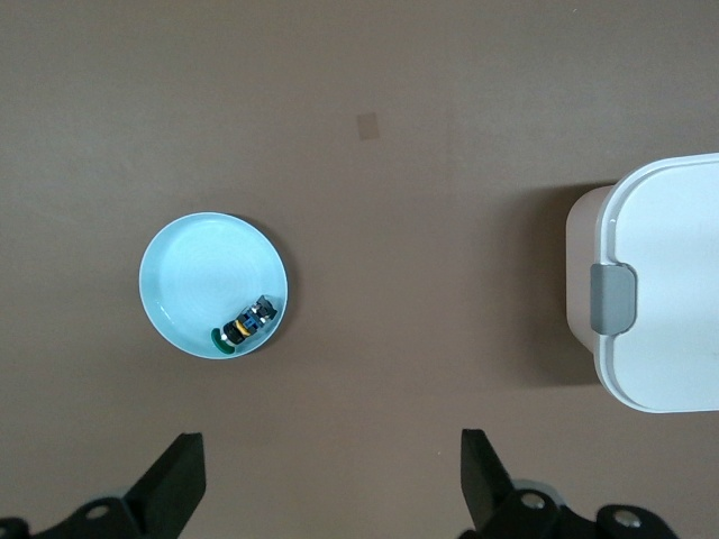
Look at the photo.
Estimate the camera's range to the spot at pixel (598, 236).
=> approx. 388 millimeters
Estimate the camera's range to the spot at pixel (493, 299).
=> approx. 545 millimeters
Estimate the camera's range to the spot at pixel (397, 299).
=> approx. 548 millimeters
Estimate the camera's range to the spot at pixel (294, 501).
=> approx. 605 millimeters
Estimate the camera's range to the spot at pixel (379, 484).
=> approx. 595 millimeters
